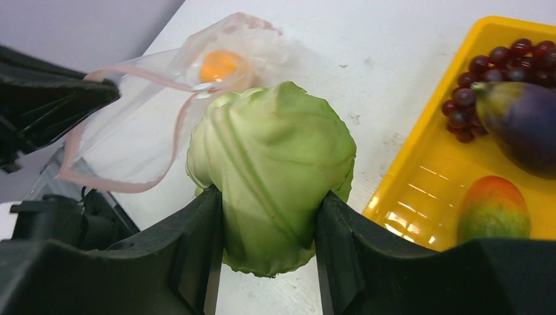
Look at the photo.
### How far does the camera sit from the surface at (x=78, y=231)? (Unit: cm) Leave out the unit.
42.1

### In this photo, does the surface at (x=364, y=79) lie less than 20cm from the point the shot was taken from?
no

### Tell me if the surface at (x=98, y=77) is beyond 10cm from the camera.
yes

